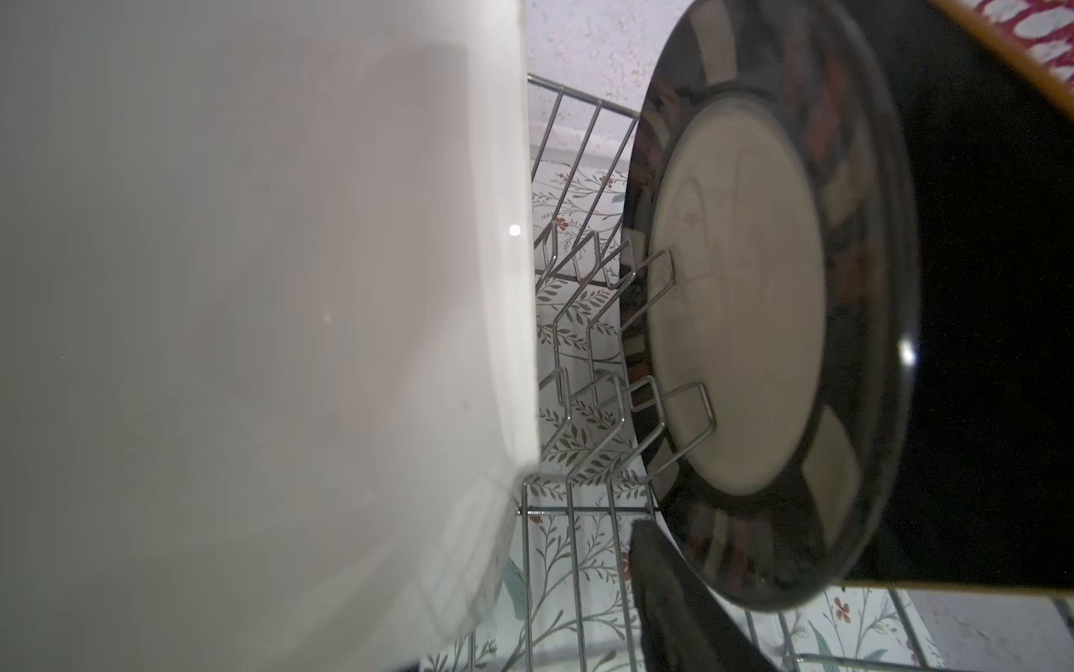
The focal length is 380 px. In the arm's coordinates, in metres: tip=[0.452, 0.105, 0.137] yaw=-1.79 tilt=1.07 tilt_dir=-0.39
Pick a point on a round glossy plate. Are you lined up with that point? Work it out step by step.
Round glossy plate: pixel (769, 180)
Going straight down, the gripper lands at: (458, 566)
Error right in the picture ≈ 0.066 m
Error up in the picture ≈ 0.094 m
Picture right, in the arm's axes = (cos(yaw), sin(yaw)) = (cos(-1.79), sin(-1.79)) = (-0.217, -0.976)
Picture up, in the arm's axes = (-sin(yaw), cos(yaw)) = (0.976, -0.217)
Move = error right × picture right + error up × picture up = 0.066 × (-0.217, -0.976) + 0.094 × (0.976, -0.217) = (0.077, -0.085) m
Goal = tip + move = (0.452, 0.105) + (0.077, -0.085) = (0.529, 0.020) m
Length of the move = √(0.077² + (-0.085)²) = 0.115 m
Lined up (within 0.02 m)? 0.115 ≥ 0.02, so no
